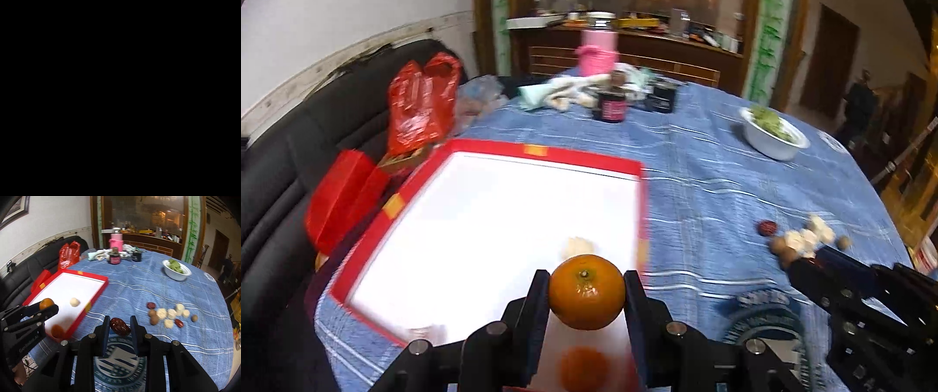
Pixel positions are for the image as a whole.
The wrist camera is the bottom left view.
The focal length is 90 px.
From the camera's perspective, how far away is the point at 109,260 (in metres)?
0.452

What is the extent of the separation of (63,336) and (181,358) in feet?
0.681

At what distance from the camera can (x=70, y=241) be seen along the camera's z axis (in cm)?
109.1

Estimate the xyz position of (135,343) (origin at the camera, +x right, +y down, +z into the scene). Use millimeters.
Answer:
(14, 42, 74)

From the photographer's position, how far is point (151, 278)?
1.176 ft

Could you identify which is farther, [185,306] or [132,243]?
[132,243]

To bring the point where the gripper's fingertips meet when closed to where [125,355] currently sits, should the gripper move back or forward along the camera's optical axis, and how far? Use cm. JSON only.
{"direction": "forward", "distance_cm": 2.7}

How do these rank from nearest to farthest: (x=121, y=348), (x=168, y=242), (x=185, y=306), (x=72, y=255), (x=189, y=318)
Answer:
(x=121, y=348) < (x=189, y=318) < (x=185, y=306) < (x=72, y=255) < (x=168, y=242)

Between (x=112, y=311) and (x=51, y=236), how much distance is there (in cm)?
151.8

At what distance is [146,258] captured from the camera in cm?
51.3

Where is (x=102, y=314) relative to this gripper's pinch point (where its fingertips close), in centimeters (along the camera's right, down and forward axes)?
(-4.4, 1.3, 10.5)

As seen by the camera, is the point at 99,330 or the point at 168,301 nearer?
the point at 99,330

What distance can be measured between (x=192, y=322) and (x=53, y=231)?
174.9 cm

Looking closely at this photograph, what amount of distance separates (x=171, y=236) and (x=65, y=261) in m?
1.325

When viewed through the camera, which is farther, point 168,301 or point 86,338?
point 168,301

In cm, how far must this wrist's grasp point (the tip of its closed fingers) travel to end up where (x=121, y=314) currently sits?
10.6

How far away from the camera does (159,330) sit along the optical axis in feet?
0.644

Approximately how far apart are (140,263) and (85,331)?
0.400m

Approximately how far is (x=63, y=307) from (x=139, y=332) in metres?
0.254

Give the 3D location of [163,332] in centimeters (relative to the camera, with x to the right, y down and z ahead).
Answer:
(10.6, 8.9, 19.2)

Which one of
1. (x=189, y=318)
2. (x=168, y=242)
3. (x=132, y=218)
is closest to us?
(x=189, y=318)

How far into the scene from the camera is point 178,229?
0.824 metres

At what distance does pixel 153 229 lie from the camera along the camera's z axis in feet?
3.360

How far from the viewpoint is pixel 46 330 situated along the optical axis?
0.185 metres

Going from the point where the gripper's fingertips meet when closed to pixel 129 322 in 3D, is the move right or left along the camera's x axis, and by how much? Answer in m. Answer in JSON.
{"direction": "right", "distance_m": 0.023}

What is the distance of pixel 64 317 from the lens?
222 millimetres

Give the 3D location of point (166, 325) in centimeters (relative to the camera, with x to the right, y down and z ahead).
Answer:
(11.6, 7.5, 20.0)
